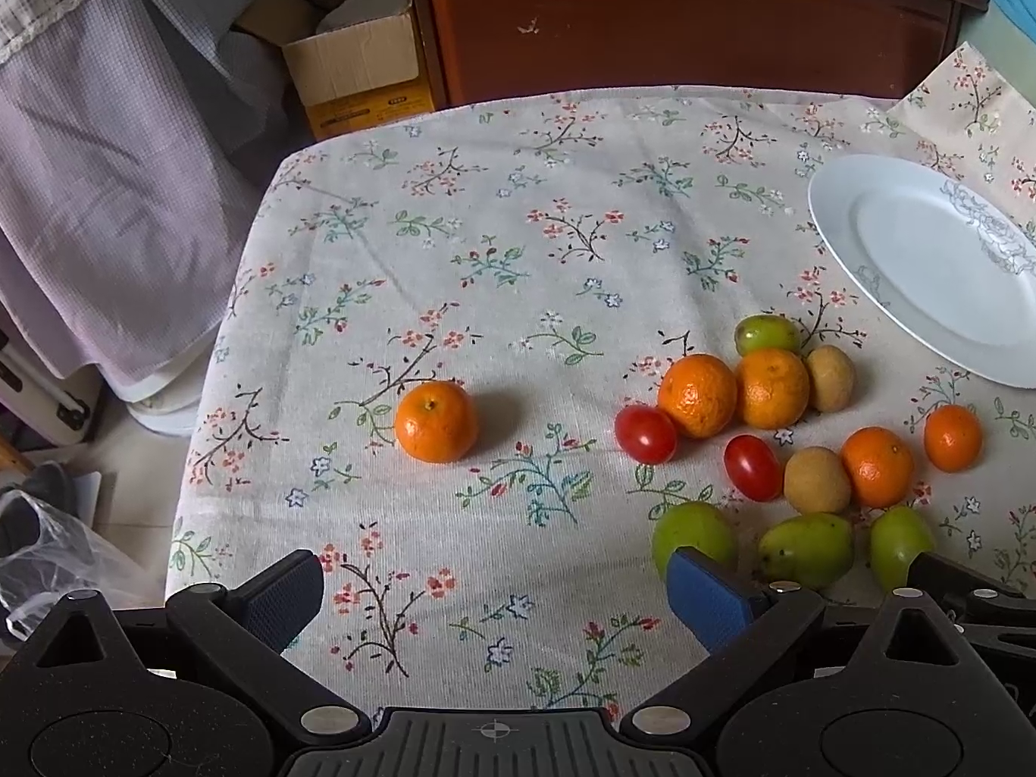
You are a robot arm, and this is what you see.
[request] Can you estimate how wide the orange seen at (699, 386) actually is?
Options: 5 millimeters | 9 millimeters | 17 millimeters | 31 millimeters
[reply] 31 millimeters
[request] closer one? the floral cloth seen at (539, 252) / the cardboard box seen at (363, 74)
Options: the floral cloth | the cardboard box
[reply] the floral cloth
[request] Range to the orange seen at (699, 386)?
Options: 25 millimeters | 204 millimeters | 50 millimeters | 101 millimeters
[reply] 204 millimeters
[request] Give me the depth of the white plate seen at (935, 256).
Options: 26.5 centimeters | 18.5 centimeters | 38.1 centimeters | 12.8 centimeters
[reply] 26.5 centimeters
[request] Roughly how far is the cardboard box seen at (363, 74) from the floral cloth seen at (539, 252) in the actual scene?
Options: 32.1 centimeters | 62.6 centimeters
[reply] 32.1 centimeters
